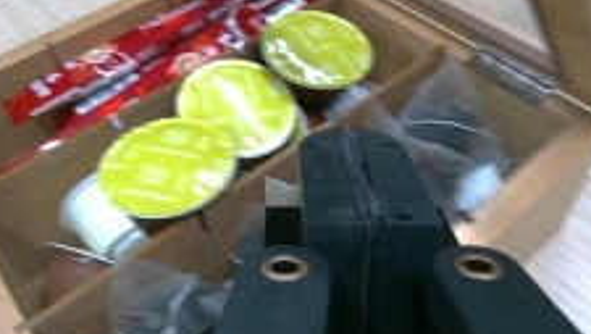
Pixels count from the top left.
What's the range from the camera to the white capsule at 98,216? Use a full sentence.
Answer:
The distance between the lens and the white capsule at 98,216 is 239 mm.
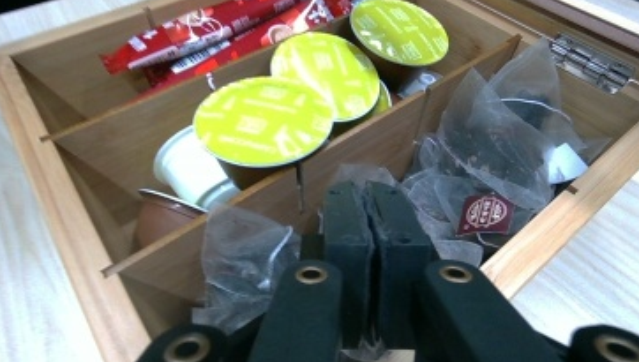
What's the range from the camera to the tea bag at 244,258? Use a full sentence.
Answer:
The distance between the lens and the tea bag at 244,258 is 125 mm.
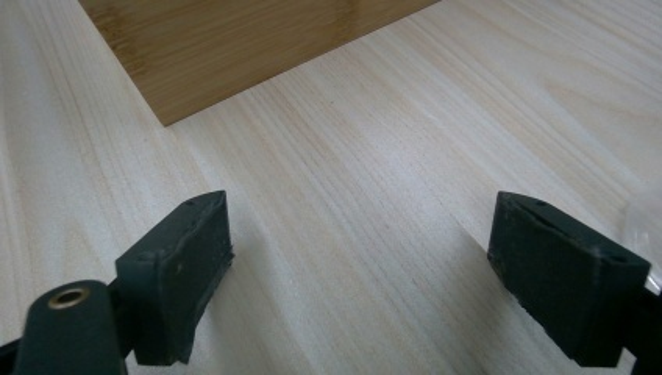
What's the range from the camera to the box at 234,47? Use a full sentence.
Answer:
The distance between the lens and the box at 234,47 is 119 mm.
